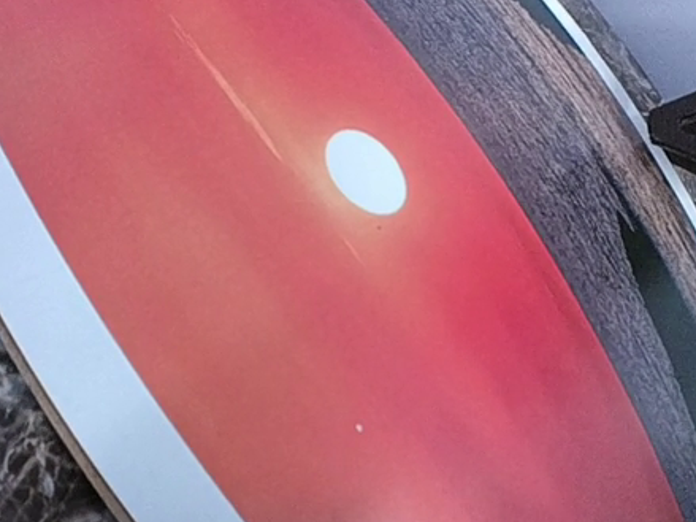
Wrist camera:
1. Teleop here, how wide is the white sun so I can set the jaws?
2.7 cm
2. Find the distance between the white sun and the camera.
14.5 cm
